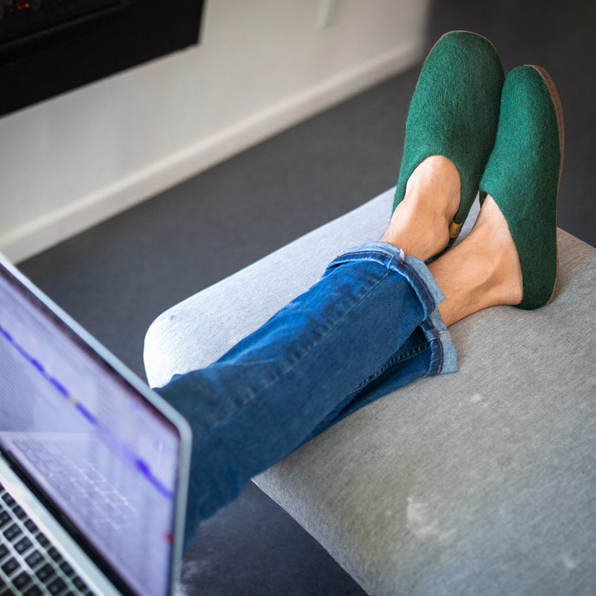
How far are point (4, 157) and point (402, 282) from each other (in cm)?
86

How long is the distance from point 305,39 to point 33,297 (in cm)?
146

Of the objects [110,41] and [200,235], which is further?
[200,235]

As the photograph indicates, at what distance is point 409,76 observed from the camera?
2.27 metres

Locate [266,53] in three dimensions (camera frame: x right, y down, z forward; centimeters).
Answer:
(-8, -60, 183)

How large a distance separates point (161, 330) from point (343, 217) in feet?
1.21

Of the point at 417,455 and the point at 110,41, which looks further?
the point at 110,41

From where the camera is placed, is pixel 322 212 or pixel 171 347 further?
pixel 322 212

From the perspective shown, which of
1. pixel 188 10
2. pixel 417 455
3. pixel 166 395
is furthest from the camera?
pixel 188 10

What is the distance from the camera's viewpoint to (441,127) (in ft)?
3.96

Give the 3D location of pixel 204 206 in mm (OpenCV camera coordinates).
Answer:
(-224, -218, 1762)

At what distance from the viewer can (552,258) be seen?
1.08 m

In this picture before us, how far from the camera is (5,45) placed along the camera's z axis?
3.92ft

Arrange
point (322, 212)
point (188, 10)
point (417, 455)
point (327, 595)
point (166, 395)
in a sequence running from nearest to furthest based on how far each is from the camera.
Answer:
point (166, 395)
point (417, 455)
point (327, 595)
point (188, 10)
point (322, 212)

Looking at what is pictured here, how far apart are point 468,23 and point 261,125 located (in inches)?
38.1

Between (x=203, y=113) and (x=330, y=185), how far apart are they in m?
0.36

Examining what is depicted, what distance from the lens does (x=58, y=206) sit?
157 cm

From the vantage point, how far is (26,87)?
1254mm

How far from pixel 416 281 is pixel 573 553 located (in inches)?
14.2

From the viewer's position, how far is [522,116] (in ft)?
3.79

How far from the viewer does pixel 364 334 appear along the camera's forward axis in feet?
2.90

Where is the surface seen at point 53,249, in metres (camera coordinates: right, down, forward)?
(-0.53, -0.10, 1.60)

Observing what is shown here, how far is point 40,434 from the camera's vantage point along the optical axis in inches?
28.4
